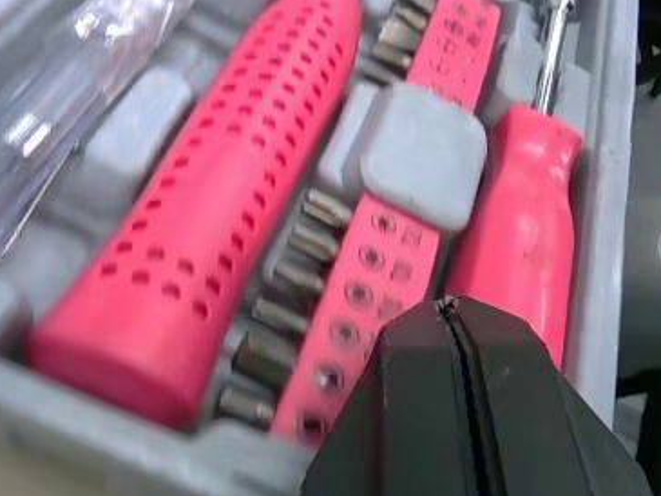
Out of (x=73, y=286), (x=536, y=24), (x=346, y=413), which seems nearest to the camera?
(x=346, y=413)

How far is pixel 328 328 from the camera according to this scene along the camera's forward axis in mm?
108

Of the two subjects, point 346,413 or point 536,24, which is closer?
point 346,413

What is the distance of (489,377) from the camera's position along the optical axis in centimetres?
6.8

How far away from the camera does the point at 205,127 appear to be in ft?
0.383

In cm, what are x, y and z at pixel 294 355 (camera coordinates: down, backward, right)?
(1.6, -10.6, -0.5)

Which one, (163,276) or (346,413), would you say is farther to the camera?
(163,276)

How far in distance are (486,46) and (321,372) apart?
92mm

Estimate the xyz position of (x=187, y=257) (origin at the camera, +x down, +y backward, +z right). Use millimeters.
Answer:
(1, -102, -20)

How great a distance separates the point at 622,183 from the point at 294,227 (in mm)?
79

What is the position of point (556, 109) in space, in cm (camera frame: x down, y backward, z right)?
(-3.3, -16.6, 5.4)

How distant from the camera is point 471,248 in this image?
127 mm

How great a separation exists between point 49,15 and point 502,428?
0.326 feet

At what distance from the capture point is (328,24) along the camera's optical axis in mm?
140

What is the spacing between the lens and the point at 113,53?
0.123 metres

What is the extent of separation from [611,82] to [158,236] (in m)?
0.126

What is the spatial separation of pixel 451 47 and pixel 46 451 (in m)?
0.112

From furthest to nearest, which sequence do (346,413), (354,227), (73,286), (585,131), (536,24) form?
(536,24)
(585,131)
(354,227)
(73,286)
(346,413)

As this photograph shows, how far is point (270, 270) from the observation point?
0.381 ft

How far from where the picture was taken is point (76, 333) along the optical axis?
0.298 ft

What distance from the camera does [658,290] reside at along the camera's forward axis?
297mm

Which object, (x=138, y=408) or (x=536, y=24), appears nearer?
(x=138, y=408)
